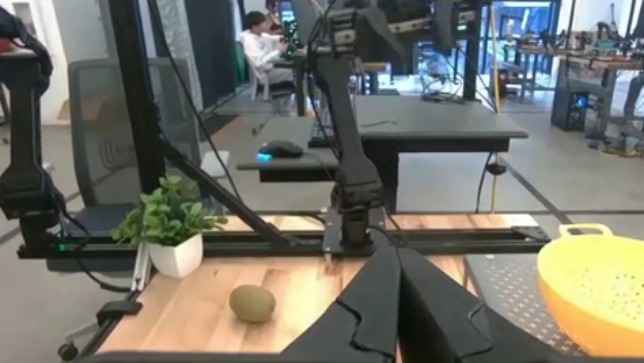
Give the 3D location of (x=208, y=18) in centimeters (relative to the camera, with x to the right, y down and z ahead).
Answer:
(-152.1, -221.0, 620.4)

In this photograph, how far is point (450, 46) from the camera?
0.492 metres

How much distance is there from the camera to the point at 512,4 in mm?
5336

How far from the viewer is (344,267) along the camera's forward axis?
81.1cm

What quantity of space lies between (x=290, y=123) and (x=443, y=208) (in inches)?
75.79

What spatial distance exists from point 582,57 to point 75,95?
16.267 feet

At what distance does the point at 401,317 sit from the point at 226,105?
649.4cm

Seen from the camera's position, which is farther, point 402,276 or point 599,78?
point 599,78

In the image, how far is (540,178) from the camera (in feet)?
12.007

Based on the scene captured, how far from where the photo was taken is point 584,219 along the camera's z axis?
2893 mm

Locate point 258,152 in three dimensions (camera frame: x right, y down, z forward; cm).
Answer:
(-17.4, -7.9, 126.7)

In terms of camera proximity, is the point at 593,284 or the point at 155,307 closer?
the point at 593,284

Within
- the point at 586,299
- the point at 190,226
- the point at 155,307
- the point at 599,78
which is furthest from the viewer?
the point at 599,78

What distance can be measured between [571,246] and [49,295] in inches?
101.05

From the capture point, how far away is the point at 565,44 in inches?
198.43

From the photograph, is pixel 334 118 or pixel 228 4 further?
pixel 228 4

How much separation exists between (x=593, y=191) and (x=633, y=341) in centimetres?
363.5

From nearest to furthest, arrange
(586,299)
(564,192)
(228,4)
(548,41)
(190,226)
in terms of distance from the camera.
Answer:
(586,299)
(190,226)
(564,192)
(548,41)
(228,4)

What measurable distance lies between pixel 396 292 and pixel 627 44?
5389mm

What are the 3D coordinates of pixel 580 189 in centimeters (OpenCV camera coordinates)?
(209.5, 6.6, 339.2)

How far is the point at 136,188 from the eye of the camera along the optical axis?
1952 millimetres

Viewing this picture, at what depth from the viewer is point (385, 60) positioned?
50.1cm

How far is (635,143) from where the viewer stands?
4.222m
